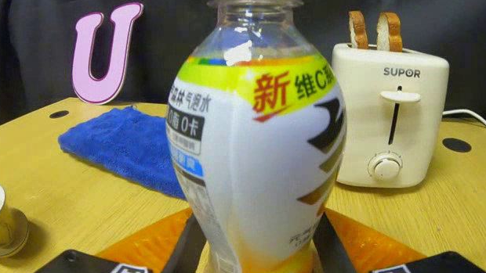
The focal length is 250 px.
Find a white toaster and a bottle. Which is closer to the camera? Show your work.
White toaster: pixel (394, 82), depth ~ 21.2 cm
Bottle: pixel (255, 112), depth ~ 6.1 cm
Compare the depths: 6.1 < 21.2
Closer: bottle
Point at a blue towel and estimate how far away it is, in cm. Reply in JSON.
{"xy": [119, 139], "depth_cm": 31.5}
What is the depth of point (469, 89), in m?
0.41
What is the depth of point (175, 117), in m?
0.07
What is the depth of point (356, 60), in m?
0.22
